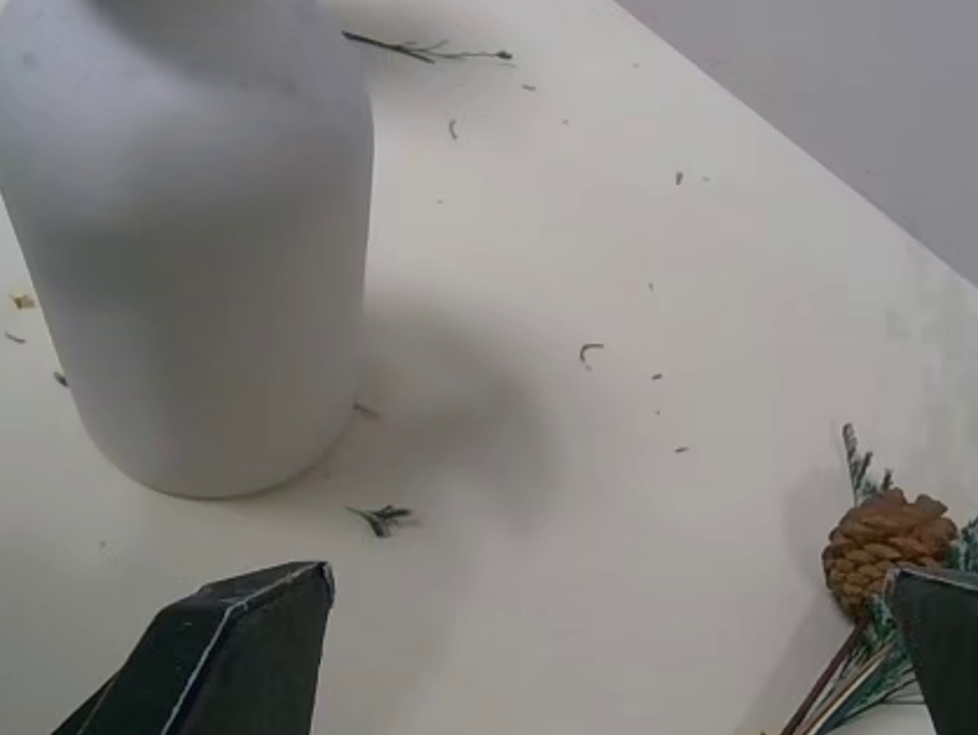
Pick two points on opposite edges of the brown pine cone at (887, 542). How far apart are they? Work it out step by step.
Real size ≈ 4.3 cm
Edges: (829, 585), (940, 503)
Apparent size = sqrt((940 - 829)^2 + (585 - 503)^2) = 138 px
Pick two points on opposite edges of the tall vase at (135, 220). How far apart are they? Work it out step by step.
Real size ≈ 7.4 cm
Edges: (10, 220), (366, 220)
Apparent size = 366 - 10 = 356 px
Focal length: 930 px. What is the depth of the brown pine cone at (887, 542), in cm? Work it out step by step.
Depth = focal length * real size / apparent size = 930 * 4.3 / 138 = 29.0 cm
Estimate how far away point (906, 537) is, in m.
0.284
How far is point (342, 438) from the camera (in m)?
0.282
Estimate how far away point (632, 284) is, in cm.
35.4
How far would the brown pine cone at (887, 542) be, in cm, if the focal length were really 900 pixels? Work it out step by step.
Depth = focal length * real size / apparent size = 900 * 4.3 / 138 = 28.0 cm
